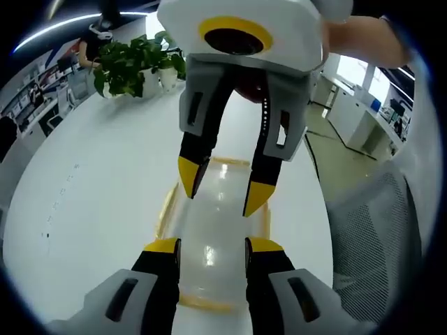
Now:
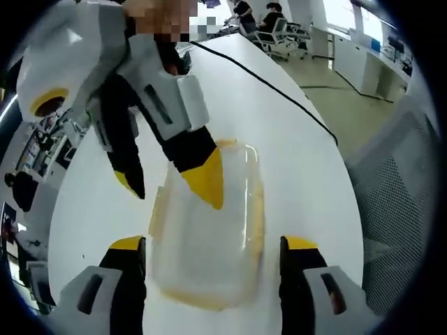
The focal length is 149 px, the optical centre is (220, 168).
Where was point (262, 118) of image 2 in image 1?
hidden
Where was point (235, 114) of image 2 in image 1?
[239, 138]
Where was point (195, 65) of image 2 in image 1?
hidden
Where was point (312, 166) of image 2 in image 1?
[298, 200]
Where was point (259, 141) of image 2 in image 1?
hidden
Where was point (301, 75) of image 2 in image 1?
hidden
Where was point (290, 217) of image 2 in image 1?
[276, 239]
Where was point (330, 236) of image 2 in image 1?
[306, 259]
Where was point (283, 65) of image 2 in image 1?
hidden
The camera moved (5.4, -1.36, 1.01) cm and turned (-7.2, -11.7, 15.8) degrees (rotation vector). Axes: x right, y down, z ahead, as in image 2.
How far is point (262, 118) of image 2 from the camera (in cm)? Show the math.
In image 1: hidden, so can't triangulate
Depth ~ 28.6 cm
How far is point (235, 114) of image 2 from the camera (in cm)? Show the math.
In image 1: (239, 138)
Lens distortion: small
Corrected for the turn = (239, 138) rotated by (7.2, 11.7, -15.8) degrees = (260, 107)
Shift in x = 260 - 235 = 25 px
Pixels from centre = 260 - 220 = 40 px
Depth = (focal length * move right - pixels from centre * move ahead) / shift = (149 * 5.4 - 40 * 1.01) / 25 = (804.6 - 40.4) / 25 = 764.2 / 25 = 30.6 cm
